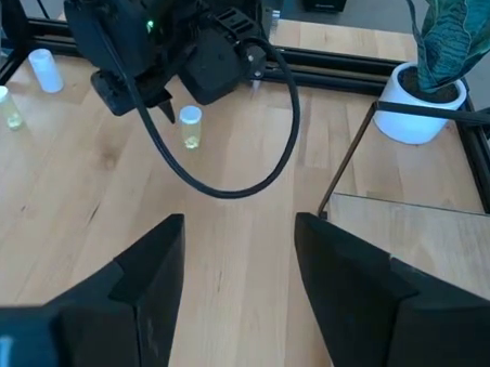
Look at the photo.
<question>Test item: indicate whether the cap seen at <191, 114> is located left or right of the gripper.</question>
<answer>left</answer>
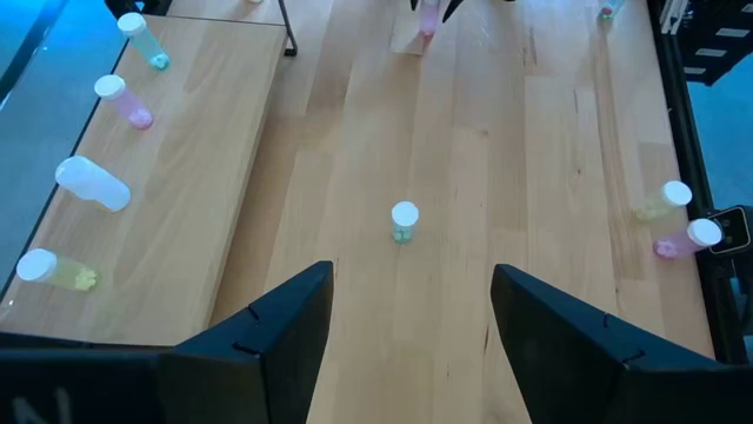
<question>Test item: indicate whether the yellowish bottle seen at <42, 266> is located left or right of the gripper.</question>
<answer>left</answer>
